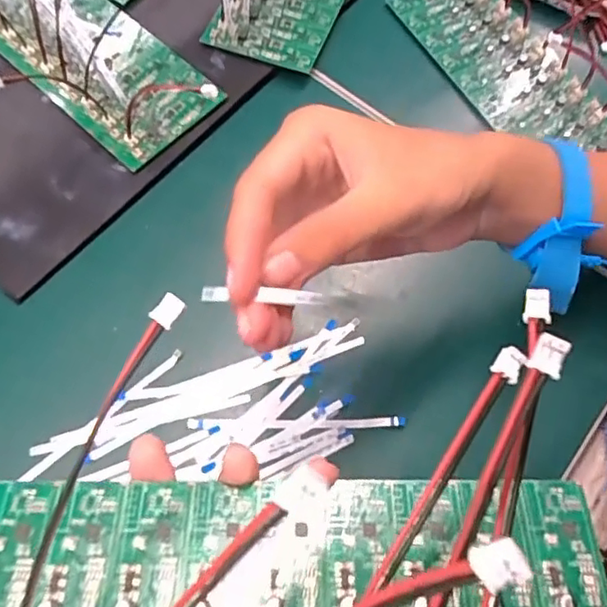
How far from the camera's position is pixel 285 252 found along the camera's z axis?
204mm

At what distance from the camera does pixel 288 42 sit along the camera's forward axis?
1.391 feet

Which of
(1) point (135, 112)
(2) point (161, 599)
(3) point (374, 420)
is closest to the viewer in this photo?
(2) point (161, 599)

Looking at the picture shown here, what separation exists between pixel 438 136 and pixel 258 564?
6.62 inches

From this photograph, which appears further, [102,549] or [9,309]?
[9,309]

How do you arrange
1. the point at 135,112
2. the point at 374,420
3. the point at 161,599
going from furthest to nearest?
1. the point at 135,112
2. the point at 374,420
3. the point at 161,599

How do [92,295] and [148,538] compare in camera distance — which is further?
[92,295]

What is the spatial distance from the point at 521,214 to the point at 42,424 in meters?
0.274

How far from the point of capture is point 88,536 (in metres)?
0.200

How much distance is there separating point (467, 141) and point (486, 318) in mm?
157

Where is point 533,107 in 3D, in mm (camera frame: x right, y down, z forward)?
(163, -139, 419)

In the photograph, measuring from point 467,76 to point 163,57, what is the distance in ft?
0.714

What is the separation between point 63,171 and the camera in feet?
1.286

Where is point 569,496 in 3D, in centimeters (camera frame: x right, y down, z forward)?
(9.1, 6.6, 21.0)

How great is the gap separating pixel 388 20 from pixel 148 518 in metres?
0.398

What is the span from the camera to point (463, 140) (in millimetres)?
242

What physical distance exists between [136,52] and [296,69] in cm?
11.2

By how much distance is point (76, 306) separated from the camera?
0.364 m

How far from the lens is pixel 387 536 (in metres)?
0.202

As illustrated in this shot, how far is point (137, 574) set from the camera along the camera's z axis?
7.67 inches

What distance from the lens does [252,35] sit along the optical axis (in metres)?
0.423

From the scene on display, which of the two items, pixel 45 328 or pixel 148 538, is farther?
pixel 45 328

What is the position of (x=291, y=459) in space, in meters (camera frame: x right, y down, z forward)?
(-0.006, 0.085, 0.337)
